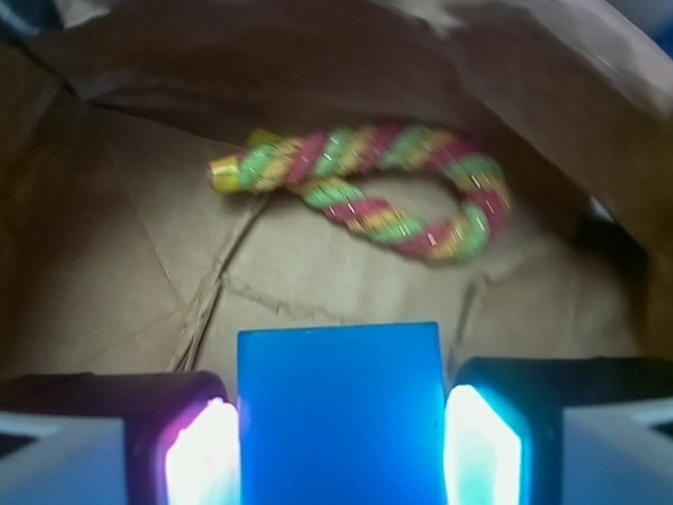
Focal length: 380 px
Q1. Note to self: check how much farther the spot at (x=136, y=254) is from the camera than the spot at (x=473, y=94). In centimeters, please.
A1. The spot at (x=136, y=254) is farther by 2.2cm.

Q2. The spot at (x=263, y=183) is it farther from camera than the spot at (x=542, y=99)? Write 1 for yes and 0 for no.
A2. 1

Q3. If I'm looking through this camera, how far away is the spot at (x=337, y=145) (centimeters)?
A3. Looks like 14.6cm.

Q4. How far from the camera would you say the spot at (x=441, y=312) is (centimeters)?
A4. 16.5cm or so.

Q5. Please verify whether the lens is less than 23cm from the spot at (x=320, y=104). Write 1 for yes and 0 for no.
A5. 1

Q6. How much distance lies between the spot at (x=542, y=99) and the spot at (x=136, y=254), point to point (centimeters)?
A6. The distance is about 16.3cm.

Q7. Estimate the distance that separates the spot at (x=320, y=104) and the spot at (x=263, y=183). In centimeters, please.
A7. Approximately 4.7cm.

